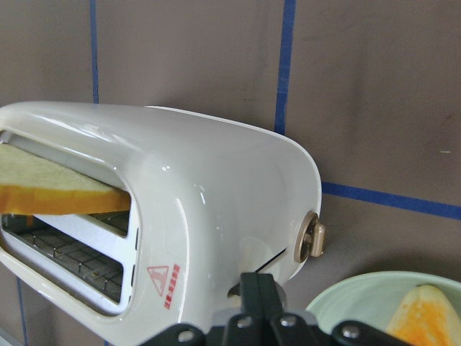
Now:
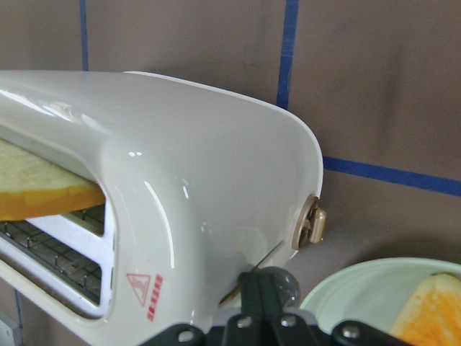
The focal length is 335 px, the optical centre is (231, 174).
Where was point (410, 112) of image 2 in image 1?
[391, 143]
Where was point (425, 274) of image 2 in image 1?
[410, 286]
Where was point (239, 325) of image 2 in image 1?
on the gripper
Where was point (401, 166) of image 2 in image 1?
[386, 190]
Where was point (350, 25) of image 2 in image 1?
[337, 67]
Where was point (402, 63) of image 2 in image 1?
[383, 100]
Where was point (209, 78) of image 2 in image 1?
[212, 110]
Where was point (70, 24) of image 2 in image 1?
[81, 60]
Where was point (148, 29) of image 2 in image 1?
[156, 66]
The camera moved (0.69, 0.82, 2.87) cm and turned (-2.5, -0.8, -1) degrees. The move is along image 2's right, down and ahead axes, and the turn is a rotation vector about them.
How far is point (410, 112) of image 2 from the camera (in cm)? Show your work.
In image 1: (391, 143)
Lens distortion: small
Corrected for the turn = (391, 143) rotated by (2.5, 0.8, 1) degrees = (398, 131)
Disparity in y = 131 - 112 = 19 px
Pixels from centre = 131 - 174 = -43 px
Depth = (focal length * move down - pixels from centre * move ahead) / disparity = (335 * 0.82 - (-43) * 2.87) / 19 = (274.7 - (-123.41)) / 19 = 398.11 / 19 = 21.0 cm
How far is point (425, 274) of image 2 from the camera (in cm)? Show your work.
In image 1: (410, 286)
Lens distortion: small
Corrected for the turn = (410, 286) rotated by (2.5, 0.8, 1) degrees = (412, 274)
Disparity in x = 412 - 425 = -13 px
Pixels from centre = 412 - 231 = 181 px
Depth = (focal length * move right - pixels from centre * move ahead) / disparity = (335 * 0.69 - 181 * 2.87) / (-13) = (231.15 - 519.47) / (-13) = -288.32 / (-13) = 22.2 cm
